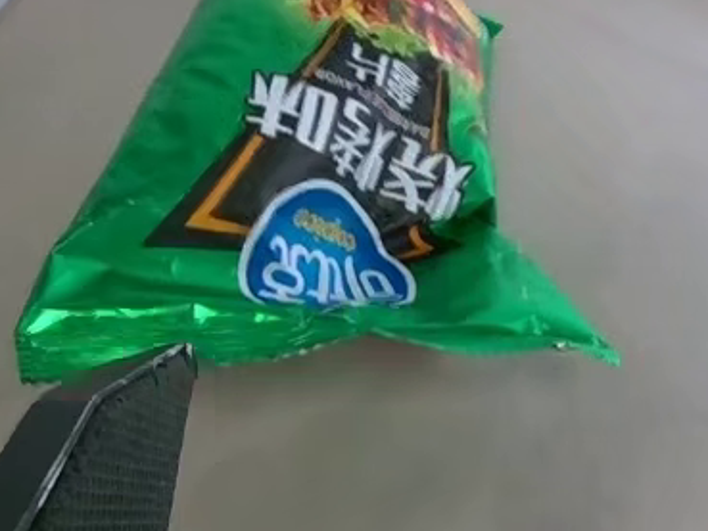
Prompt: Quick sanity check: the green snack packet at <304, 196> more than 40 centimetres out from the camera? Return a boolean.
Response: False

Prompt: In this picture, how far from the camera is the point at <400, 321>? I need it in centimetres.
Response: 18.9 centimetres

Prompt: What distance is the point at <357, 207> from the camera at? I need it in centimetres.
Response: 21.7 centimetres

